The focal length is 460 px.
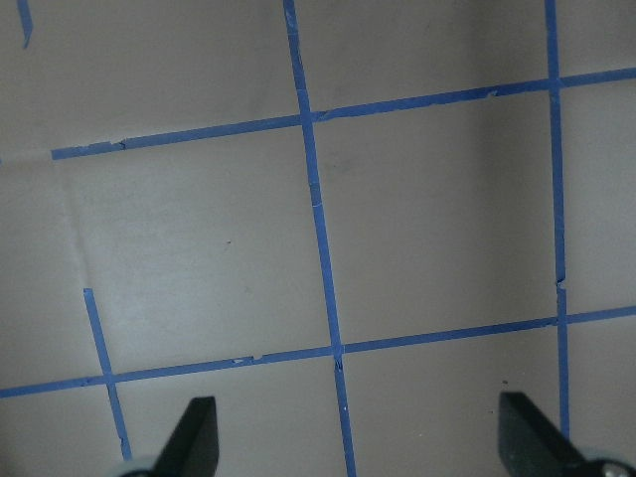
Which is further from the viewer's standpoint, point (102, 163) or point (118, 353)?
point (118, 353)

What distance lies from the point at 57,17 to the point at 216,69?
152 mm

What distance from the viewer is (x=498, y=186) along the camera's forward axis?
0.46 meters

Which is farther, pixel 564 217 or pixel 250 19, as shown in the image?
pixel 564 217

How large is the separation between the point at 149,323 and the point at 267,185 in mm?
191

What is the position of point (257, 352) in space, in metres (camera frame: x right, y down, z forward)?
(-0.066, 0.121, 0.490)

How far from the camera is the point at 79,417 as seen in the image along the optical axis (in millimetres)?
504

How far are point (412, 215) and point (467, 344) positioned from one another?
152 millimetres

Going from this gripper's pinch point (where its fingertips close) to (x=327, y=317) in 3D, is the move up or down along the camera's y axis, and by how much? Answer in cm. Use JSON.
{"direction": "down", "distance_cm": 2.5}

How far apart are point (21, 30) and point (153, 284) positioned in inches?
10.54

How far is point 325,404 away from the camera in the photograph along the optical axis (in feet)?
1.65

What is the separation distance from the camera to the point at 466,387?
499 mm

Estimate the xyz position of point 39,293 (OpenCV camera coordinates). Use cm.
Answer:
(-29.0, 5.7, 47.5)

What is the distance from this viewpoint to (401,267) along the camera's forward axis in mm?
473

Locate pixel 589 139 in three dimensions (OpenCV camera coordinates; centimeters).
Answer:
(26.2, -9.6, 44.8)

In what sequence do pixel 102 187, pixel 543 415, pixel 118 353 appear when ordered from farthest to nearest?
pixel 118 353 > pixel 102 187 > pixel 543 415

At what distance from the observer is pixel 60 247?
0.47m

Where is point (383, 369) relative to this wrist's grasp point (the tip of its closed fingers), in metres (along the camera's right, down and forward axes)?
(0.056, 0.082, 0.334)

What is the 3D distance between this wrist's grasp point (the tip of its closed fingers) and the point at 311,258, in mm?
313

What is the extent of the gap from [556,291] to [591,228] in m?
0.07

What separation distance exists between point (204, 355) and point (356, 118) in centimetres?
29.0

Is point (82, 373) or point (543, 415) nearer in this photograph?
point (543, 415)

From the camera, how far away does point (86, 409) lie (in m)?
0.50

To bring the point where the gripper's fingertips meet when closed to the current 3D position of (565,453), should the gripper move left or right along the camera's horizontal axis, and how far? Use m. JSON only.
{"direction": "right", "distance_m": 0.047}

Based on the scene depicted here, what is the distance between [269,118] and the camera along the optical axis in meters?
0.44

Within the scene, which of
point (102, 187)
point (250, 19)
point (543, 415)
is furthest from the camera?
point (102, 187)

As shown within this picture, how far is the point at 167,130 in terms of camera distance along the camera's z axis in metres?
0.44
